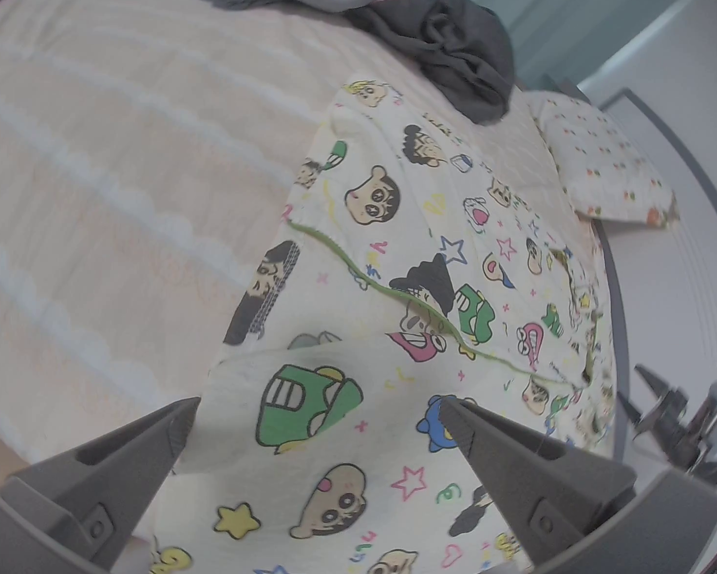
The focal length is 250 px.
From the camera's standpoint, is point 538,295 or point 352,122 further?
point 538,295

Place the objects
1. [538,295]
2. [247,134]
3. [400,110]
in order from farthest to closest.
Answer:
[538,295] > [400,110] > [247,134]

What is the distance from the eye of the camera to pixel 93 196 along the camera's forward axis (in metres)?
0.090

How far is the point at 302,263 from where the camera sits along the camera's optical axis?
0.139 metres

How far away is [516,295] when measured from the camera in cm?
24.1

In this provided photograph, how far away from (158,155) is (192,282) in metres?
0.090

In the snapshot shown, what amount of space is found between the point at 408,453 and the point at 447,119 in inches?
15.77

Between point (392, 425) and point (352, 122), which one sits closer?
point (392, 425)

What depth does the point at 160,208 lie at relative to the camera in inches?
4.38

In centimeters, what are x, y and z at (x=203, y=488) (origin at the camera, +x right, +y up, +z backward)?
(-7.1, -10.0, -8.9)

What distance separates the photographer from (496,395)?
0.187 m

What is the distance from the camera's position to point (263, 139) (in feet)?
0.518

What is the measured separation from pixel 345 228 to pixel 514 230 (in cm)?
23.1

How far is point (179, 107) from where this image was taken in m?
0.130

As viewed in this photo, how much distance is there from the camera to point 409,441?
0.145m

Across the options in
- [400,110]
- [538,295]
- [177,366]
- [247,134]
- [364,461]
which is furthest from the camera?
[538,295]

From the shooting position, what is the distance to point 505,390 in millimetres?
194

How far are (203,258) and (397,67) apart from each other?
1.346 ft

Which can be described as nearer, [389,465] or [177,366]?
[177,366]

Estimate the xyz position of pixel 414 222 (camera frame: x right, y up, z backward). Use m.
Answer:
(0.042, 0.047, -0.181)

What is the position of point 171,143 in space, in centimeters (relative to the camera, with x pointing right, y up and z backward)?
(-11.9, 9.5, -12.2)

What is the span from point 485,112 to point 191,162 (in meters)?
0.460

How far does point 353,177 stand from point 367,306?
9.6 cm
